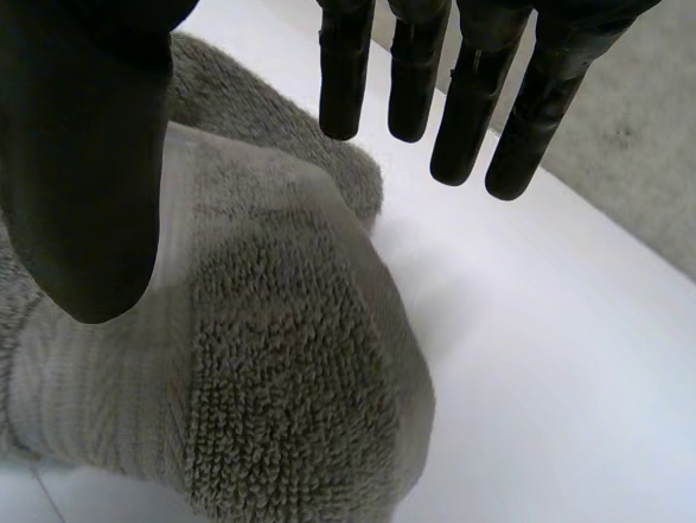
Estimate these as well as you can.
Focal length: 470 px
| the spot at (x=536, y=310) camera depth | 36 centimetres |
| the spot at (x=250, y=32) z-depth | 48 centimetres |
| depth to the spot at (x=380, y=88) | 49 centimetres |
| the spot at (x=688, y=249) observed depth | 48 centimetres |
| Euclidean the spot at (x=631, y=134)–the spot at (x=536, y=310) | 25 centimetres |
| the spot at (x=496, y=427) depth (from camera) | 29 centimetres |
